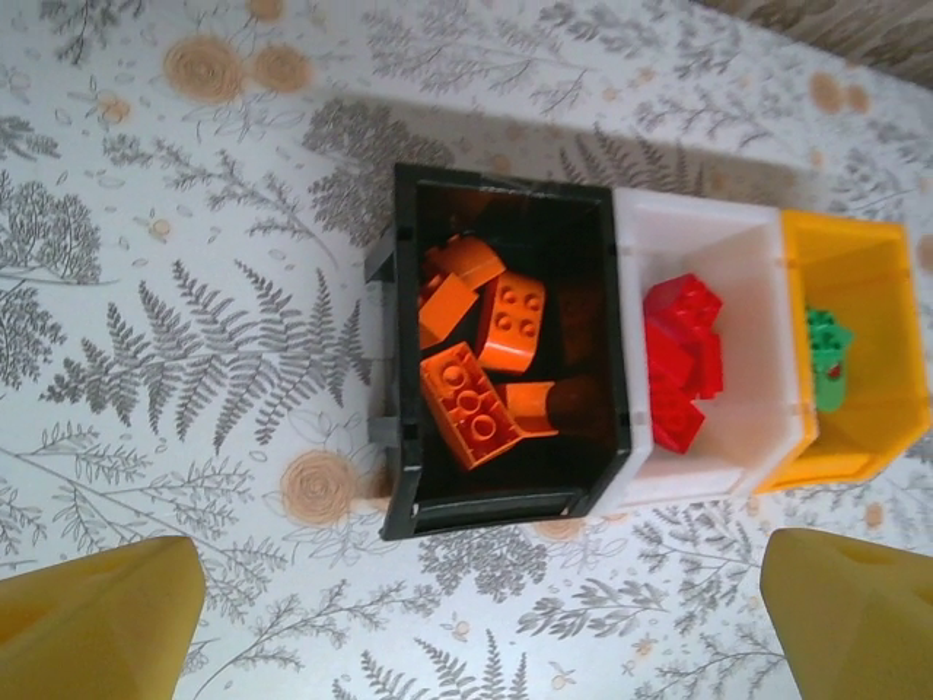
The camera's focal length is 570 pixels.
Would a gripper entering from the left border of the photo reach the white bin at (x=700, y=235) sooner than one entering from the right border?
no
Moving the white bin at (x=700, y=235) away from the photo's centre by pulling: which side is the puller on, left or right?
right
